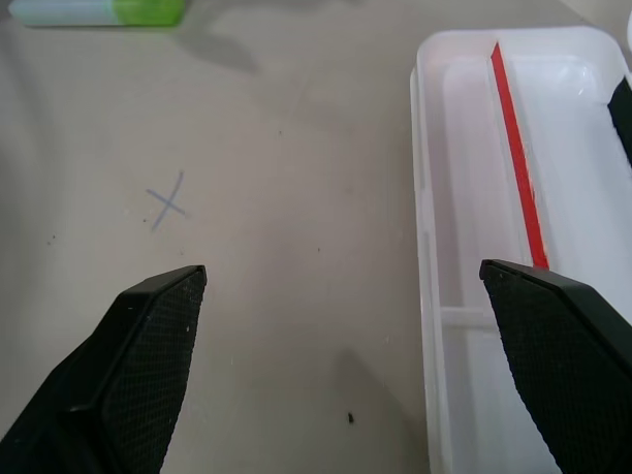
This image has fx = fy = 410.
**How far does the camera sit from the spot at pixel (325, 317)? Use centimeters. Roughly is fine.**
13 cm

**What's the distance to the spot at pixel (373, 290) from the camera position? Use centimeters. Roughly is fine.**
14 cm

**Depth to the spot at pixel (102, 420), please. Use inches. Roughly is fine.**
2 in

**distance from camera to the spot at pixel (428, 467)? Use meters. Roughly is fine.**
0.11 m

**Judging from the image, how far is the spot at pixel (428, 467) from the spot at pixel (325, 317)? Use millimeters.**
52 mm

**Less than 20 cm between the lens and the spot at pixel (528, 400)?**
yep

